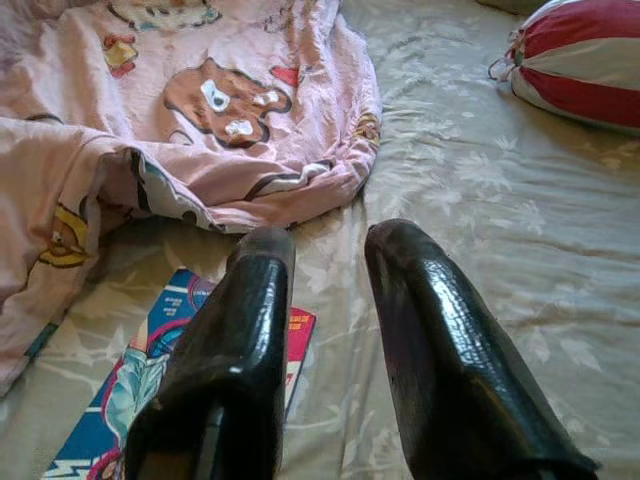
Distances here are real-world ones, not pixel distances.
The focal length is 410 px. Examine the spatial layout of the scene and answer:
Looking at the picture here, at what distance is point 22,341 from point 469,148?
0.630 m

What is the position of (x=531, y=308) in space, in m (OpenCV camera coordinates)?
(0.241, 0.084, 0.445)

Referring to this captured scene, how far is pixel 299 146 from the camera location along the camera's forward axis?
21.66 inches

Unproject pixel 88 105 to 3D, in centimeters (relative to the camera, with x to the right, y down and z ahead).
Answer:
(-30.0, -16.9, 53.3)

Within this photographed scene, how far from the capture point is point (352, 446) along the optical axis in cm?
32.6

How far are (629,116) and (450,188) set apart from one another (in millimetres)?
387

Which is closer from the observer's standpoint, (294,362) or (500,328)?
(500,328)

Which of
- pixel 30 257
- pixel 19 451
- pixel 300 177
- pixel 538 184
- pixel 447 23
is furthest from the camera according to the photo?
pixel 447 23

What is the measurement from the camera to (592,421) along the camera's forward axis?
1.191 feet

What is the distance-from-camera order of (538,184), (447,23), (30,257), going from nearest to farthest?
(30,257) < (538,184) < (447,23)

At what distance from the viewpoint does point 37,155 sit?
14.81 inches

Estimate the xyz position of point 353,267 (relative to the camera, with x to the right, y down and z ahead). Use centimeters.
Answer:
(4.2, 3.8, 45.2)

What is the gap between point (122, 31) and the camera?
0.713m

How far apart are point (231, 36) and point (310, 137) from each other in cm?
34.5

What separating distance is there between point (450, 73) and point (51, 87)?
708 mm

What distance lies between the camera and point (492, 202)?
0.568 m

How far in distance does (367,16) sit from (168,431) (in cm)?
108.5

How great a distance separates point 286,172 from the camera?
47.7cm

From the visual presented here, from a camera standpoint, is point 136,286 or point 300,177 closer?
point 136,286

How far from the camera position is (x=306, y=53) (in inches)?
28.43

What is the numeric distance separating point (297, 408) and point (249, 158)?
0.269 m

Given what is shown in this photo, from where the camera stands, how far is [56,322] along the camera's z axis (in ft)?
1.181

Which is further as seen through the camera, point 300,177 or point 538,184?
point 538,184
